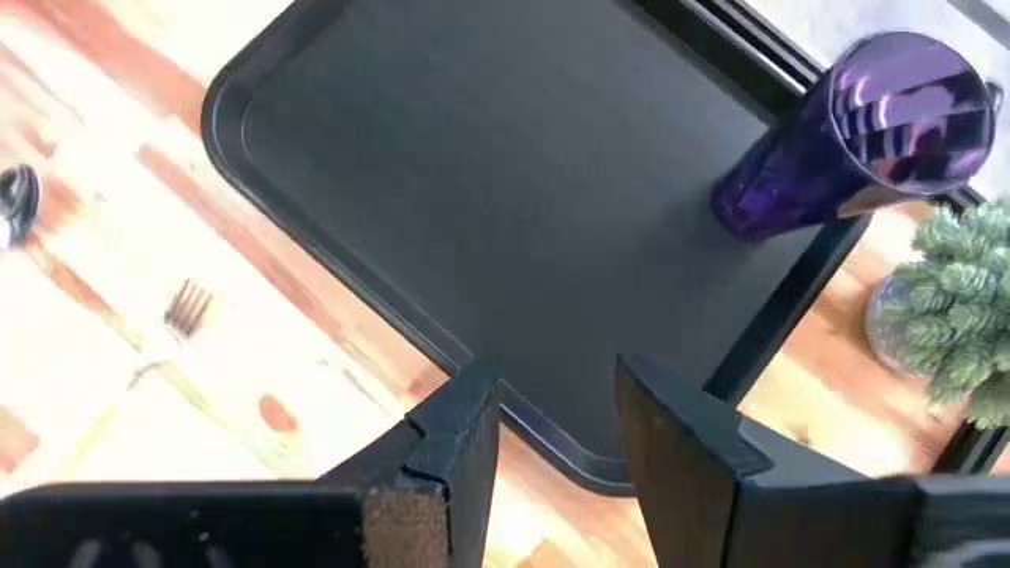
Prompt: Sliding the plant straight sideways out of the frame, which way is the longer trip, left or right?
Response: Left.

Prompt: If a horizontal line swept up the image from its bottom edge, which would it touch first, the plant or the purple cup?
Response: The plant.

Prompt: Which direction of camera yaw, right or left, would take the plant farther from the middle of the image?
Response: Left.

